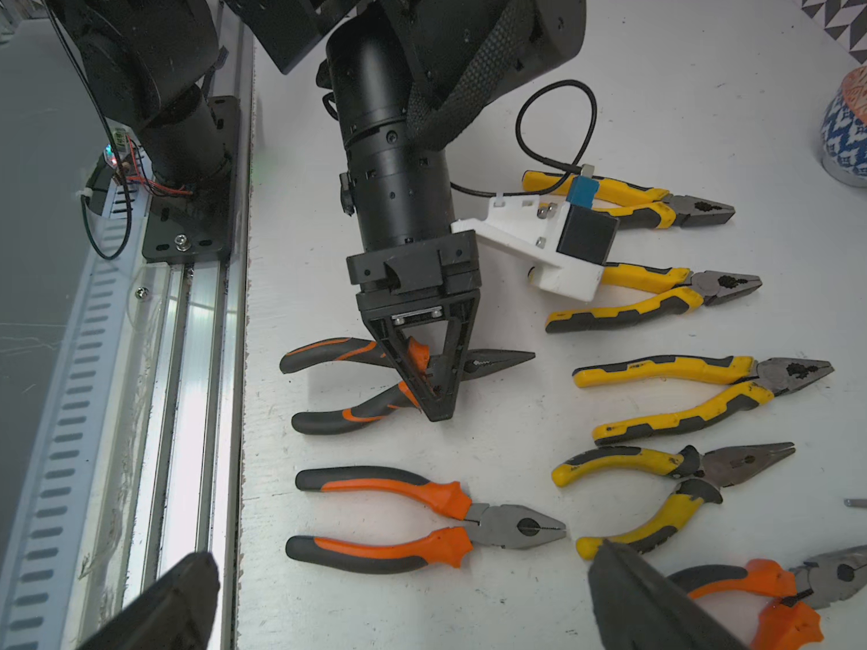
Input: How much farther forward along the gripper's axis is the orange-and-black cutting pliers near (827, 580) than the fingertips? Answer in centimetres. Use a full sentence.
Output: The axial distance from the jaws to the orange-and-black cutting pliers near (827, 580) is 7.5 centimetres.
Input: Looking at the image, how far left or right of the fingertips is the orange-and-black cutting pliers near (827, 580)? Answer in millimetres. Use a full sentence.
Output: The lateral offset of the orange-and-black cutting pliers near (827, 580) from the gripper fingertips is 250 millimetres right.
